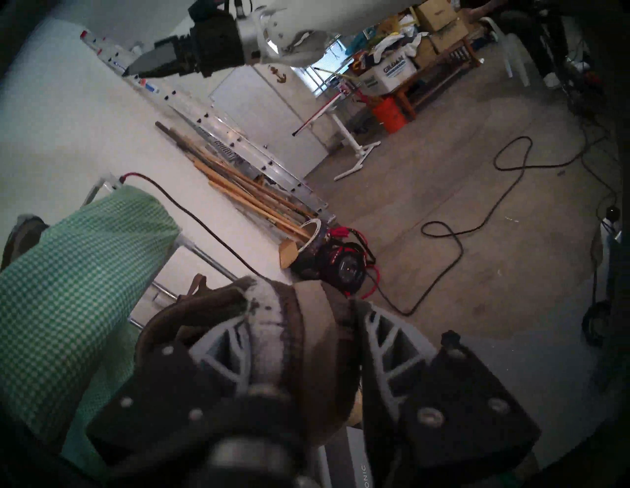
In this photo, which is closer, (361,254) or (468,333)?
(468,333)

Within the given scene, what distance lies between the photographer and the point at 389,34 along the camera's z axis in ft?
6.950

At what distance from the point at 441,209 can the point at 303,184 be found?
1.165 m

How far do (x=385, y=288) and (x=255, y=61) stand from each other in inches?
44.32

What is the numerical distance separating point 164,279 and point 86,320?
625 millimetres

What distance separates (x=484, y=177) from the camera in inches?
48.02

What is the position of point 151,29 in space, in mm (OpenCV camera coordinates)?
(-2187, -2880, 2464)

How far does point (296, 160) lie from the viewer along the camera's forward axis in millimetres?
3999

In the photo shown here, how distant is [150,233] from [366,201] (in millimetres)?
1876

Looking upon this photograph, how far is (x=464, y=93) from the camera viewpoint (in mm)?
2093

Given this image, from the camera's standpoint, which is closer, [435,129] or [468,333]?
[468,333]

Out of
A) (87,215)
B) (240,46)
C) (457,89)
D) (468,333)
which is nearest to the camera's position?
(87,215)

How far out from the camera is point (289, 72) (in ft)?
11.239

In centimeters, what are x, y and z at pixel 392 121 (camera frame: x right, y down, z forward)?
(89.2, -136.3, 258.1)

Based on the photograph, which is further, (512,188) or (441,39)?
(441,39)

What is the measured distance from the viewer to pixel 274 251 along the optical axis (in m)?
1.617

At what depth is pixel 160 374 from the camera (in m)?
0.064

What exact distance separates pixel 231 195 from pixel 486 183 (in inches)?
60.33

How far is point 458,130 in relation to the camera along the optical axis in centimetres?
173.8

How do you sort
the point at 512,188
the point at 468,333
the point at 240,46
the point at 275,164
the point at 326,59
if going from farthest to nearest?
1. the point at 326,59
2. the point at 275,164
3. the point at 512,188
4. the point at 468,333
5. the point at 240,46

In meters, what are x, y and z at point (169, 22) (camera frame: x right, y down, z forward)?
(-2.038, -3.103, 2.611)

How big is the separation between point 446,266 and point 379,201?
37.57 inches

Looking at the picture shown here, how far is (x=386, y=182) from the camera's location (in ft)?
6.631
